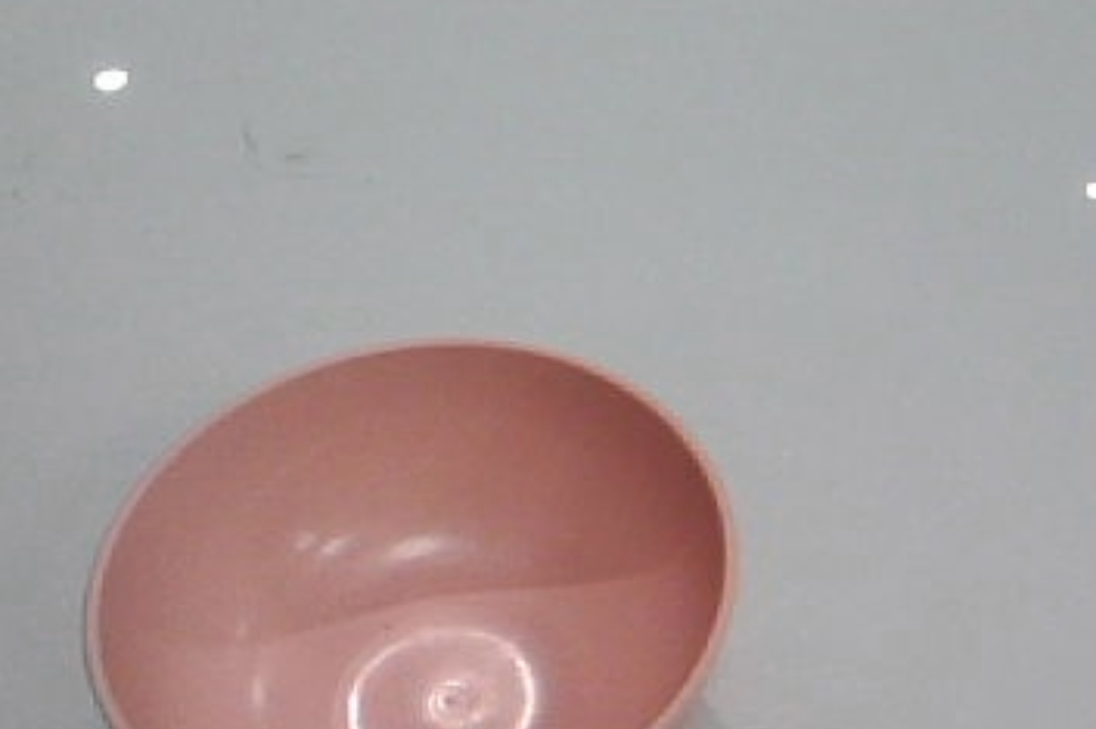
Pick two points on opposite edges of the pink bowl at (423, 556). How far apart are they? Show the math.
True span ≈ 13.0 cm
Edge pixels: (108, 712), (713, 469)
Apparent span = √((713 − 108)² + (712 − 469)²) = 652 px
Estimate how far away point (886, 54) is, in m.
0.549
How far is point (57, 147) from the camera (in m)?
0.532
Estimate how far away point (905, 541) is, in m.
0.394
